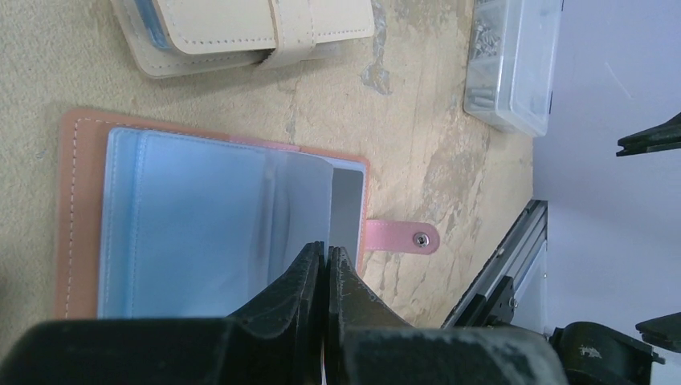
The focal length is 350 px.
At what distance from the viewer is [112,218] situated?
0.122 metres

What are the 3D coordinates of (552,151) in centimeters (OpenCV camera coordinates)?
(33.1, -6.9, 55.0)

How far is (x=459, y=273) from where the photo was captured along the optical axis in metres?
0.365

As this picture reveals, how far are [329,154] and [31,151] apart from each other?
0.433ft

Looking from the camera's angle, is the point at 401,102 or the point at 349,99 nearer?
the point at 349,99

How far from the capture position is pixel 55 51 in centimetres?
10.9

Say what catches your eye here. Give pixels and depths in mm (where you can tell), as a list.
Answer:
- clear plastic box (510, 64)
- beige snap wallet (241, 32): 119 mm
- dark grey credit card (347, 200): 217 mm
- card holder (80, 200): 118 mm

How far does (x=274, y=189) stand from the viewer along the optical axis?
0.170m

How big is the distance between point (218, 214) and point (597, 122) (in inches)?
21.84

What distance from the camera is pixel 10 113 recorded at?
10.3 cm

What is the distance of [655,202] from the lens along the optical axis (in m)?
0.489

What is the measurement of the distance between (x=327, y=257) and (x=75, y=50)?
10.9cm

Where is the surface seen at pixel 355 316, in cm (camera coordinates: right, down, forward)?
(0.2, 2.6, 7.5)

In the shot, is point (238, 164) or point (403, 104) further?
point (403, 104)

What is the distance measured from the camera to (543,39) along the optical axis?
35.2 cm

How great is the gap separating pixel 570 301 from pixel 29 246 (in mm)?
759

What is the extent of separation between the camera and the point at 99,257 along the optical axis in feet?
0.404
